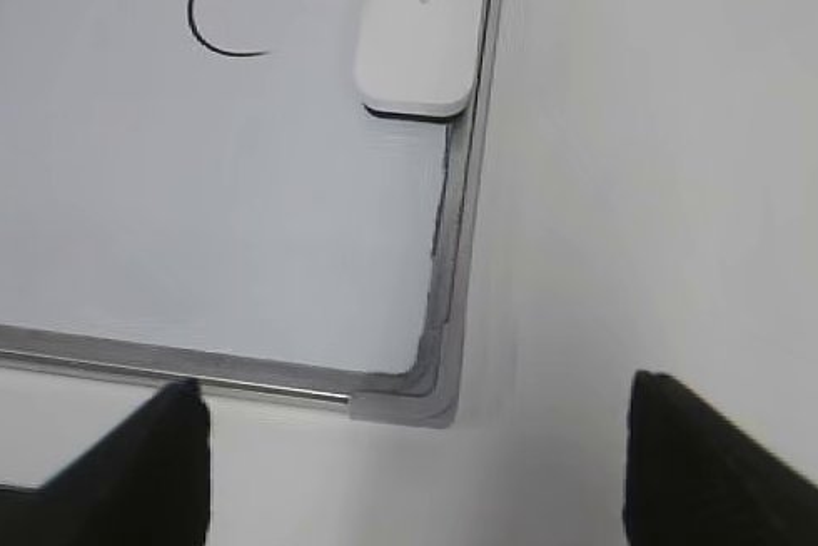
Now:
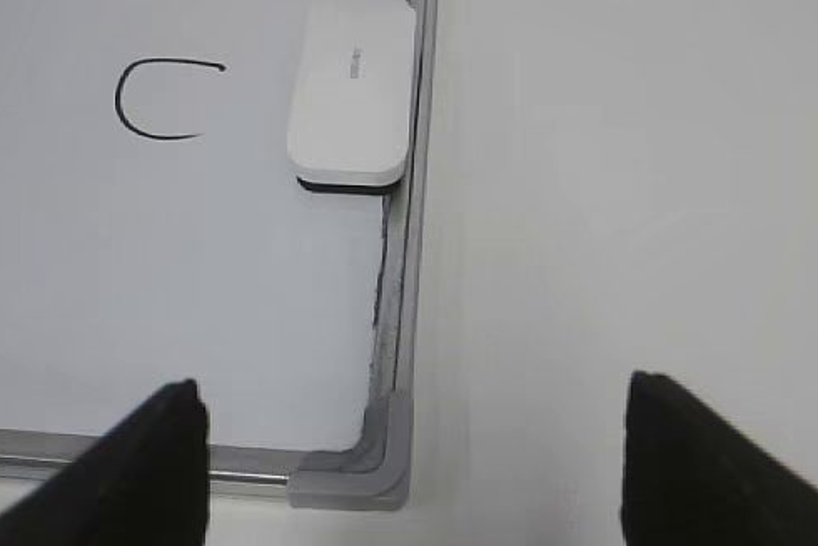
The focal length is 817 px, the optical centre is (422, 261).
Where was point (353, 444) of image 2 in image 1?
[408, 369]
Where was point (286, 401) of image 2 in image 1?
[348, 325]
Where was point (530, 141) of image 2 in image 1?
[595, 68]
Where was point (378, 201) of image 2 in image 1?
[440, 129]
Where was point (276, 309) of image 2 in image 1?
[340, 235]
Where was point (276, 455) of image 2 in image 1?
[338, 374]
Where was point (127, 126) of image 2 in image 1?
[198, 39]
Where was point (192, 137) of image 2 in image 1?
[261, 55]
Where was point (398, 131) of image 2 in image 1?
[463, 60]
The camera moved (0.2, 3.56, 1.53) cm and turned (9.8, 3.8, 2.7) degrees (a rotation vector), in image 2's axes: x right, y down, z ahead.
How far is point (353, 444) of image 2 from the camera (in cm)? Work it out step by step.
In image 1: (408, 369)
Lens distortion: small
Without the rotation = (408, 369) rotated by (-9.8, -3.8, -2.7) degrees = (361, 518)
Disparity in y = 518 - 444 = 74 px
Pixels from centre = 518 - 261 = 257 px
Depth = (focal length * move down - pixels from centre * move ahead) / disparity = (817 * 3.56 - 257 * 1.53) / 74 = (2908.52 - 393.21) / 74 = 2515.31 / 74 = 34.0 cm
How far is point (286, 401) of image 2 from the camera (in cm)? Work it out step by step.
In image 1: (348, 325)
Lens distortion: small
Without the rotation = (348, 325) rotated by (-9.8, -3.8, -2.7) degrees = (296, 475)
Disparity in y = 475 - 401 = 74 px
Pixels from centre = 475 - 261 = 214 px
Depth = (focal length * move down - pixels from centre * move ahead) / disparity = (817 * 3.56 - 214 * 1.53) / 74 = (2908.52 - 327.42) / 74 = 2581.1 / 74 = 34.9 cm
